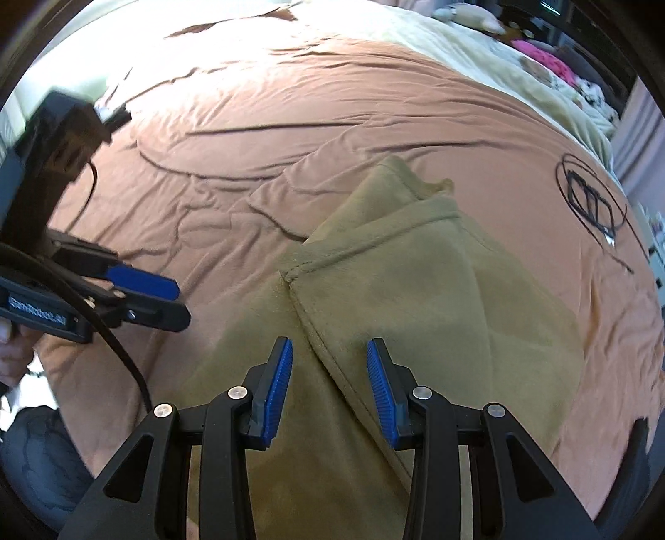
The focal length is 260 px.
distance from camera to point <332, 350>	14.2 cm
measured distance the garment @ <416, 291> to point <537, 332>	15.4 cm
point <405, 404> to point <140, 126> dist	57.6 cm
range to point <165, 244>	21.4 cm
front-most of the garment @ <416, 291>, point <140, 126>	The garment @ <416, 291>
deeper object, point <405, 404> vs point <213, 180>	Point <213, 180>
